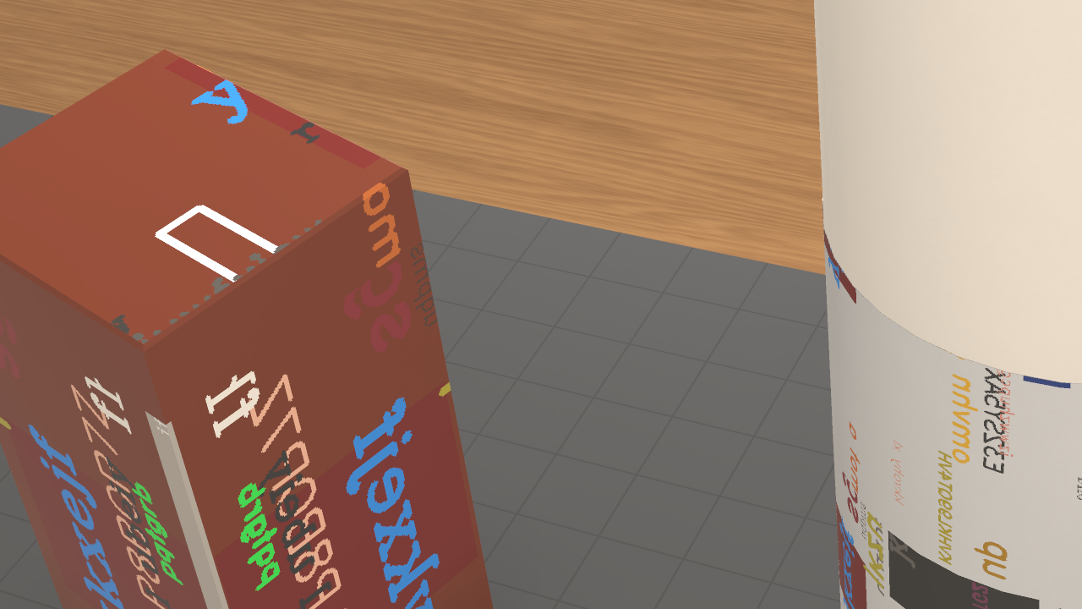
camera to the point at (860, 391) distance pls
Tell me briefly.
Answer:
Its depth is about 0.348 m.
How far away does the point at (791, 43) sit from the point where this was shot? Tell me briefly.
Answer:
Roughly 1.828 m from the viewpoint.
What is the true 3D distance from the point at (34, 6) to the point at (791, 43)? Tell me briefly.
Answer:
Approximately 0.709 m.
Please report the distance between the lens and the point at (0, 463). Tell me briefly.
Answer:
Somewhere near 0.562 m.
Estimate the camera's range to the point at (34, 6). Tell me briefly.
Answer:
Close to 2.024 m.
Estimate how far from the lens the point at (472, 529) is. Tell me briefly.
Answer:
Its depth is about 0.474 m.
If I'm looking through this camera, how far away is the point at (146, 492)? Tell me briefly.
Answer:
Maybe 0.418 m.
